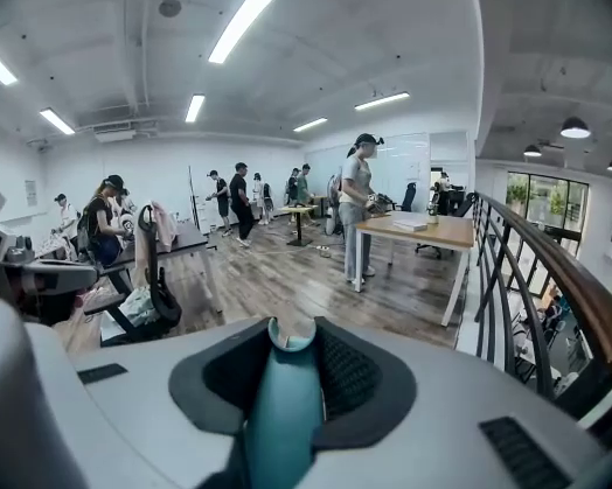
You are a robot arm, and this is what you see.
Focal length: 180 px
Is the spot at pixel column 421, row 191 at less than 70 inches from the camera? no
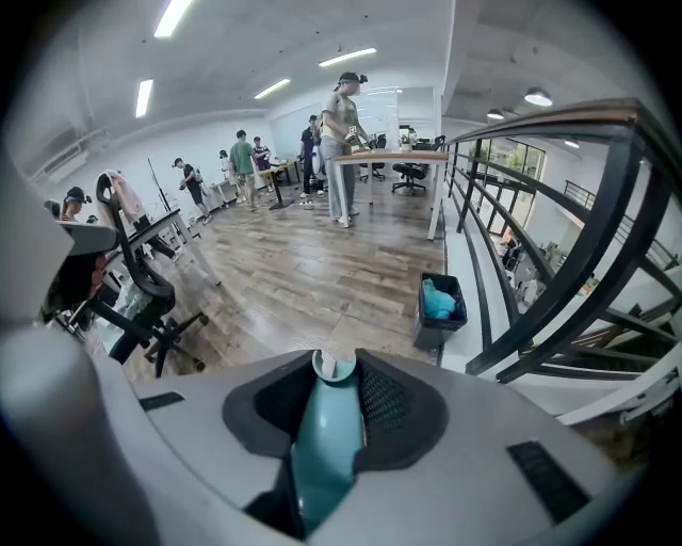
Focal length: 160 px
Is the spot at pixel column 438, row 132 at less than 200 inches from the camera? yes
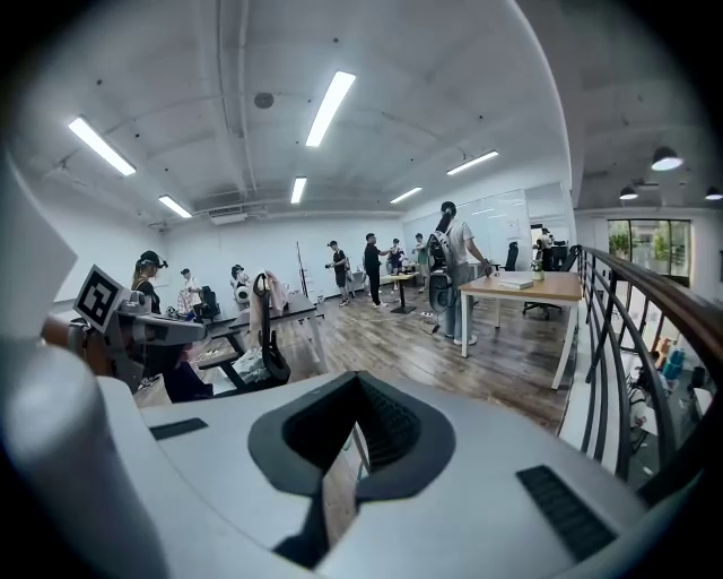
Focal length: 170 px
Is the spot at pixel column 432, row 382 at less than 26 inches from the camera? no
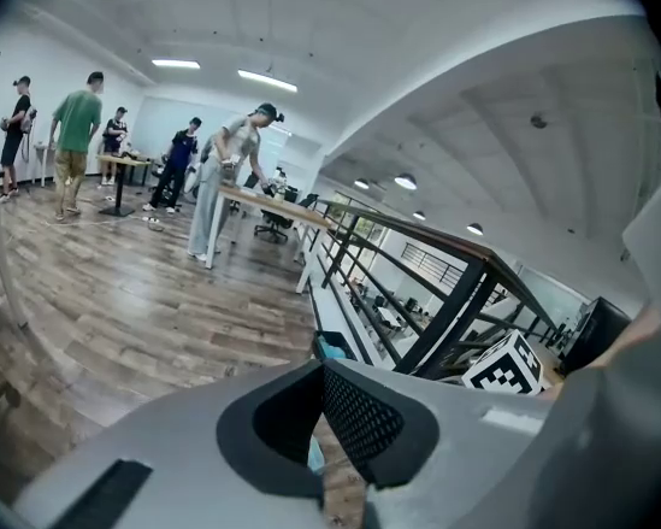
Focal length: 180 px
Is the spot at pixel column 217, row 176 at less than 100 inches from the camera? yes
